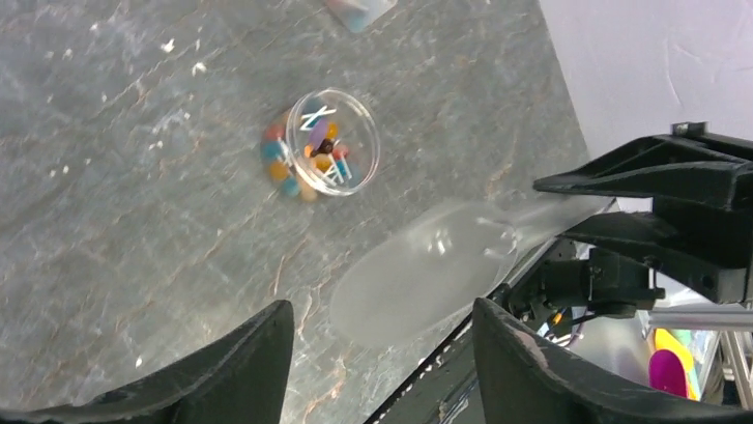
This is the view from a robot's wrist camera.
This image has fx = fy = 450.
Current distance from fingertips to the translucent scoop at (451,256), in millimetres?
113 mm
